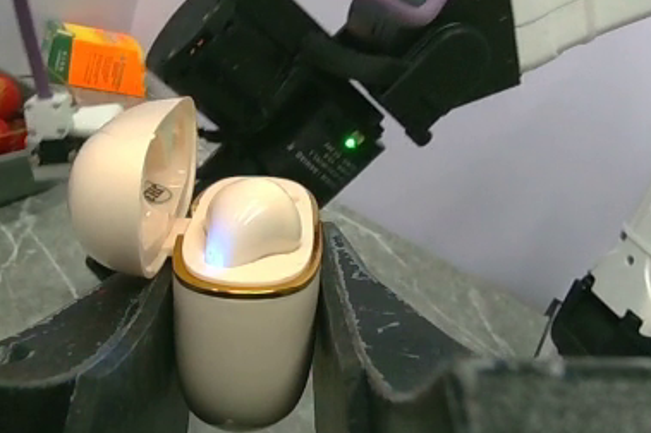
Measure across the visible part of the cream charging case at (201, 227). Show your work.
True size ~ 5.1 cm
Edge pixels: (125, 112), (305, 383)
Apparent size = sqrt((305 - 125)**2 + (383 - 112)**2) = 325 px
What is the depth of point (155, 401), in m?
0.093
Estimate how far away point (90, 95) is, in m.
0.914
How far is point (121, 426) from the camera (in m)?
0.073
